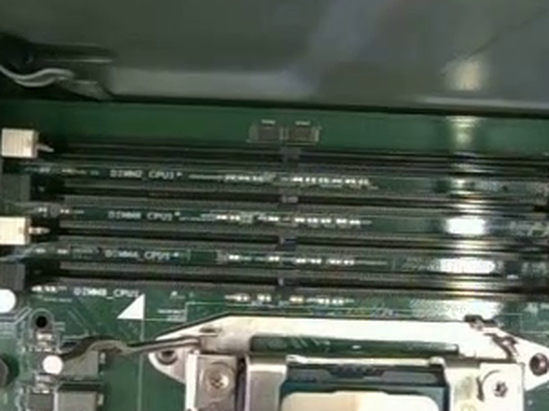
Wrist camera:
Say which is more distant from the camera: the spot at pixel x=482, y=265 or the spot at pixel x=310, y=28.
spot at pixel x=482, y=265
Compare the spot at pixel x=513, y=31 with the spot at pixel x=98, y=160: which one is closer to the camera?
spot at pixel x=513, y=31
The spot at pixel x=145, y=390 is how far from the spot at pixel x=98, y=160? Answer in mm. Leave out the unit.
59
What's the camera depth reading for the spot at pixel x=187, y=196? Answer in mm. Leave out the unit.
181
